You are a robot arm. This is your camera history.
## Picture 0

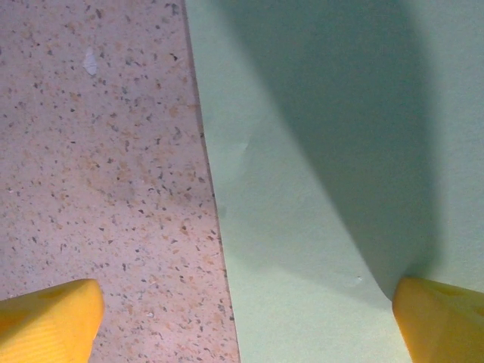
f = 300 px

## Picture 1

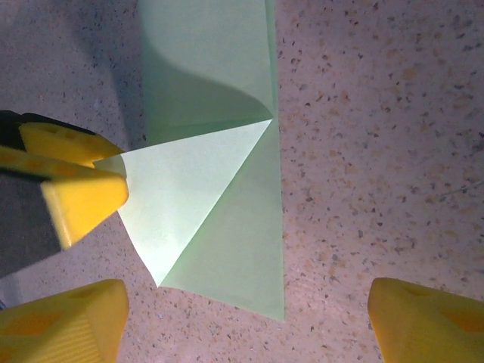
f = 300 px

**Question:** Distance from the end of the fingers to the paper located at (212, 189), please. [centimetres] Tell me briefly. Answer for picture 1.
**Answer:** 8.2 centimeters away.

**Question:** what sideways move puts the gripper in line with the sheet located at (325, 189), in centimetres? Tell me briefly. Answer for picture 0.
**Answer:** Estimate: 2.5 centimeters right.

